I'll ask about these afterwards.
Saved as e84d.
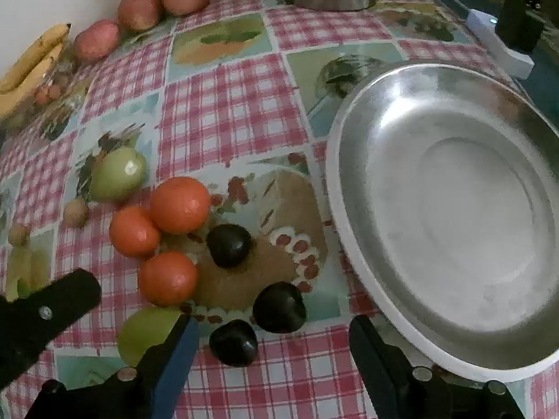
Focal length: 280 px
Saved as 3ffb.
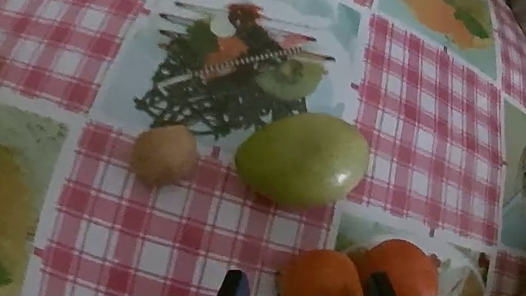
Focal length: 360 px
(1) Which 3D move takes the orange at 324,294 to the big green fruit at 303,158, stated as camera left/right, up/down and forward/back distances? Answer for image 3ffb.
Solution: left by 0.7 cm, then up by 5.0 cm, then forward by 0.4 cm
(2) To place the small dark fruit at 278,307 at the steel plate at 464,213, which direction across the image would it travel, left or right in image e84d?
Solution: right
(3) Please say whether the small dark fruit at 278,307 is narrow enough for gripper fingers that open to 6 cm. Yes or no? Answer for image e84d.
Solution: yes
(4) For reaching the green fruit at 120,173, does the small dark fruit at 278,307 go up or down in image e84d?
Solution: up
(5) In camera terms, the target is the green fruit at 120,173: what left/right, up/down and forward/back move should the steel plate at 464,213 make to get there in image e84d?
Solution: left by 23.6 cm, then up by 3.1 cm, then forward by 2.1 cm
